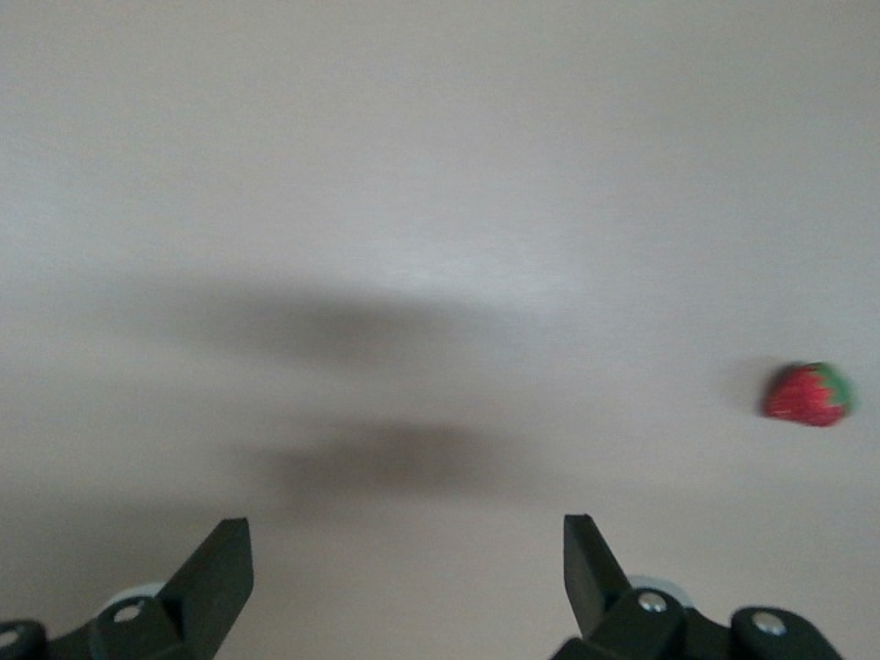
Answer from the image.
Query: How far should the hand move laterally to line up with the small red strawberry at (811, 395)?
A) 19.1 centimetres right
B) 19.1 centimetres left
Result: A)
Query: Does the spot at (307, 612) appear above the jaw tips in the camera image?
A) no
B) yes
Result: A)
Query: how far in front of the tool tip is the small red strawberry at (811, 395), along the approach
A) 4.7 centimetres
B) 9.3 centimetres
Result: B)
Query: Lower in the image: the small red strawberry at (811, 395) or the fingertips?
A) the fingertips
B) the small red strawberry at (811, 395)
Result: A)
